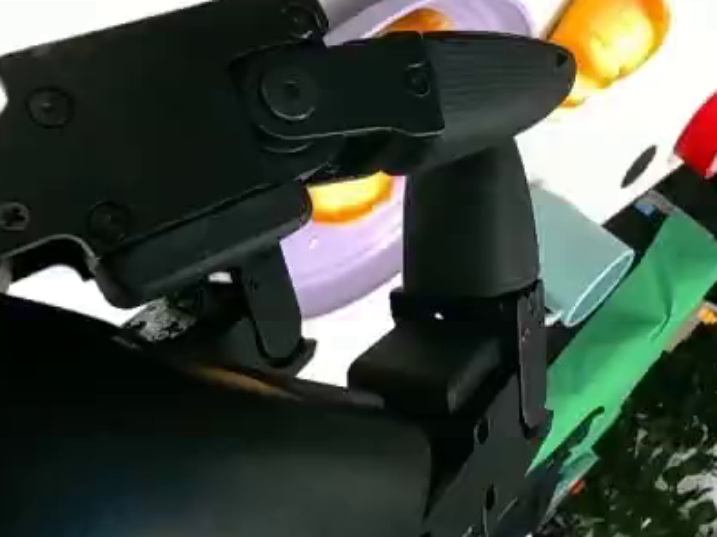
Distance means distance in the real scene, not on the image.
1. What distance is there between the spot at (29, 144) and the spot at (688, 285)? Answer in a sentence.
The Euclidean distance from the spot at (29, 144) to the spot at (688, 285) measures 1204 mm.
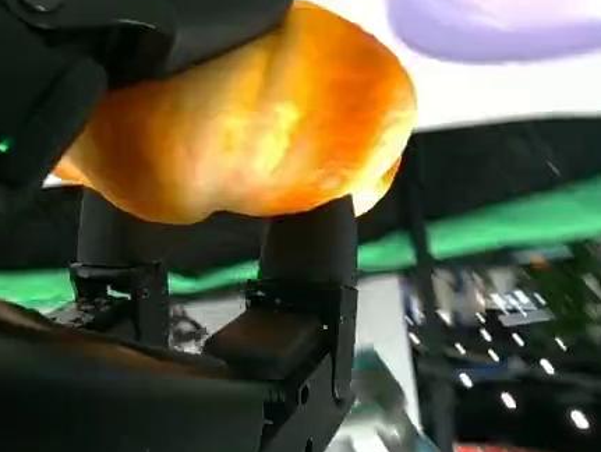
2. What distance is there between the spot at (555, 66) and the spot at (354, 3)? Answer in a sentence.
The Euclidean distance from the spot at (555, 66) to the spot at (354, 3) measures 199 mm.
